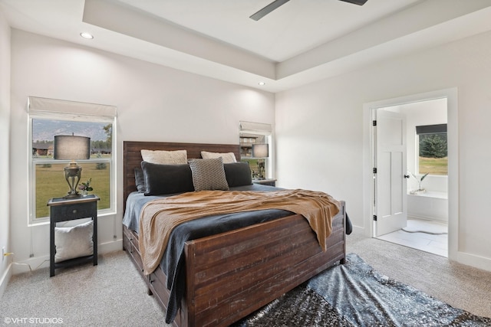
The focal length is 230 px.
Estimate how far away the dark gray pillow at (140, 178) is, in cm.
307.8
